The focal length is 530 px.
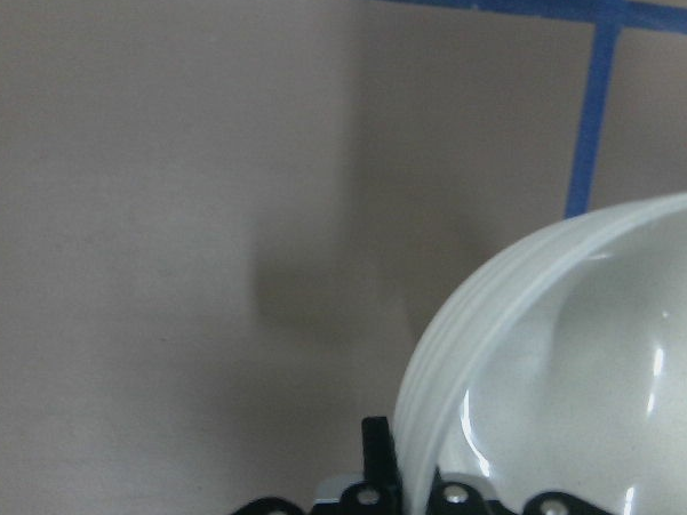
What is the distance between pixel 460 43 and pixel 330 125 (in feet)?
0.19

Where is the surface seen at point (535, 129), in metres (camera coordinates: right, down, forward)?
(0.077, -0.051, 0.212)

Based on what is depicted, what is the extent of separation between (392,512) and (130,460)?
14.8cm

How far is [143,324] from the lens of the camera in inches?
8.14

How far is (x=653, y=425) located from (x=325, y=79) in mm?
176

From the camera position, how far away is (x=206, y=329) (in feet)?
0.69

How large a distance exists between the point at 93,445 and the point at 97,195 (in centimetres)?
10.0

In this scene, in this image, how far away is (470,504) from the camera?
11.0 centimetres

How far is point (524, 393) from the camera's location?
209mm

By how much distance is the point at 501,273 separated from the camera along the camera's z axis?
13.6 cm

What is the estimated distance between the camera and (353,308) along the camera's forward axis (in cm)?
21.6

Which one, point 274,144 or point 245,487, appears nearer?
point 274,144

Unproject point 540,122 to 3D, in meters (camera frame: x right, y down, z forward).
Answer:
(0.079, -0.054, 0.212)

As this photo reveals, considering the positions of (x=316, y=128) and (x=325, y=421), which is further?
(x=325, y=421)

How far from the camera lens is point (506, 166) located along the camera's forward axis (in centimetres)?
21.3

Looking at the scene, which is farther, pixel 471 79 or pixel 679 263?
pixel 471 79

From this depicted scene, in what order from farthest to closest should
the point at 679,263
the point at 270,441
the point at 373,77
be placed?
the point at 270,441 > the point at 373,77 > the point at 679,263

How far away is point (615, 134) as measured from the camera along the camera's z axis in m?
0.22

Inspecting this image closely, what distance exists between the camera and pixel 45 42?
0.18 m

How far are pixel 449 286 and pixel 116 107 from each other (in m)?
0.14

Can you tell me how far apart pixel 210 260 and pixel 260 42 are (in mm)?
83

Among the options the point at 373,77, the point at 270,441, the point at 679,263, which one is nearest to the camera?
the point at 679,263

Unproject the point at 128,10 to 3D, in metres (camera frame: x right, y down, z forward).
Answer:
(-0.075, -0.086, 0.186)
